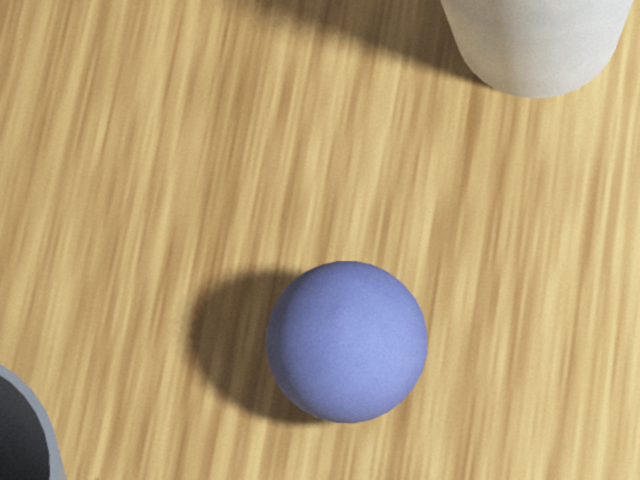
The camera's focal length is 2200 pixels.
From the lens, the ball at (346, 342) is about 29.2 inches away.
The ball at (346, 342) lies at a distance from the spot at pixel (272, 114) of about 5.2 inches.
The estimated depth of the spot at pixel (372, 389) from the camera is 29.4 inches.
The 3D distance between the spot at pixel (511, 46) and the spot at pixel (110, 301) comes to 6.9 inches.
